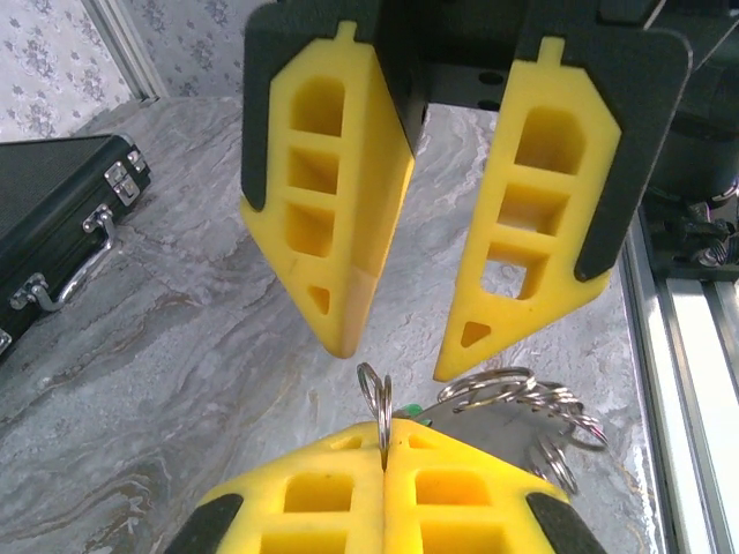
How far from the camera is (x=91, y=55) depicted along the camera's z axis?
710 mm

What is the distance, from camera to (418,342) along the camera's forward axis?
317 mm

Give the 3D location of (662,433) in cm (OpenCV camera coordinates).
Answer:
(15.9, 8.6, 24.9)

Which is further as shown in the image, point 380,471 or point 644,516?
point 644,516

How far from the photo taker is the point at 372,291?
11.4cm

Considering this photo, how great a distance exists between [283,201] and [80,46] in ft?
2.675

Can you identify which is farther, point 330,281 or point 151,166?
point 151,166

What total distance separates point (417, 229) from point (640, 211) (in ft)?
0.594

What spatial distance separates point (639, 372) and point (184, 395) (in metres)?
0.300

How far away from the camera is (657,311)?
30.4 centimetres

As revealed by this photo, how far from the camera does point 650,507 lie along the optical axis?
0.739 ft

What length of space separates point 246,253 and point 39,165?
24.3 cm

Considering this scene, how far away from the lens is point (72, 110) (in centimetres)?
68.2

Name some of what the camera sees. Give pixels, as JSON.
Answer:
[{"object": "thin silvery keyring", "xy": [520, 396]}, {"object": "green key", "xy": [411, 410]}, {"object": "small silvery ring", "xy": [375, 394]}]

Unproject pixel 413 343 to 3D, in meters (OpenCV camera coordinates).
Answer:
(0.027, 0.046, 0.317)

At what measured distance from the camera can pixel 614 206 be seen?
0.248ft

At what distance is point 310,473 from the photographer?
7.1cm

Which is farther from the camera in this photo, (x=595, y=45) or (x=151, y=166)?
(x=151, y=166)
